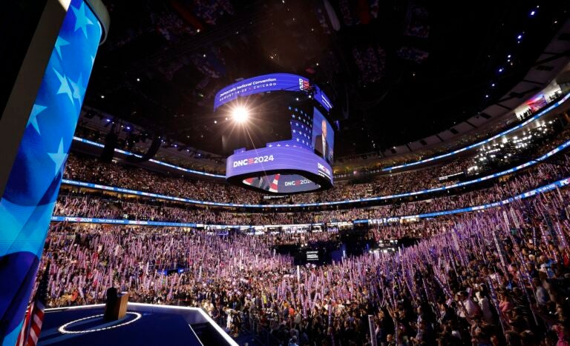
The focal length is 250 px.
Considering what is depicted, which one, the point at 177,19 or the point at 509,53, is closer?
the point at 177,19

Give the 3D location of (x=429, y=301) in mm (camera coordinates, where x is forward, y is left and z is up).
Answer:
(7980, -4636, -4124)

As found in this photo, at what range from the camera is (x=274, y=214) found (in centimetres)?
4281

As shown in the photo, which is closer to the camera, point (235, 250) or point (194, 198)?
point (235, 250)

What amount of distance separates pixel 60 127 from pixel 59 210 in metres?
26.0

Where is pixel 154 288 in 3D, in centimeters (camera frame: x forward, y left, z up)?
(1454, 762, -677)

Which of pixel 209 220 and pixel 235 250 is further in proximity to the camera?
pixel 209 220

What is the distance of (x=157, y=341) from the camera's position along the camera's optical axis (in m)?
5.59

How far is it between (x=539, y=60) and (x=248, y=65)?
21.3 m

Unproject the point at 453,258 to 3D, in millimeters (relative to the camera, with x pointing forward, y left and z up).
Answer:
(10477, -7119, -3630)

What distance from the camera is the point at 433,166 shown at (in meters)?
36.9

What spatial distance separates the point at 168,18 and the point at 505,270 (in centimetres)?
1221

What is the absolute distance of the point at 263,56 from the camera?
12.5m

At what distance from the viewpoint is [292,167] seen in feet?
36.7

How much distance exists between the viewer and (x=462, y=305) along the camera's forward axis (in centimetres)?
590

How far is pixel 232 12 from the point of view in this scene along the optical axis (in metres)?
7.17

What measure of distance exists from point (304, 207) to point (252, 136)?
3238 centimetres

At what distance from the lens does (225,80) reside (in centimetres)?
1359

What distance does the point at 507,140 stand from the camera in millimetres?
27078

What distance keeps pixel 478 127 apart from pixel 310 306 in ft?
101

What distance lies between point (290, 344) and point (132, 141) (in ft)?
49.9

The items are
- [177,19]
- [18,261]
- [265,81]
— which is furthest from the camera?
[265,81]

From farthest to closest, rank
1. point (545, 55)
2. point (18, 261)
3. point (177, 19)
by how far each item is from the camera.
point (545, 55) > point (177, 19) > point (18, 261)
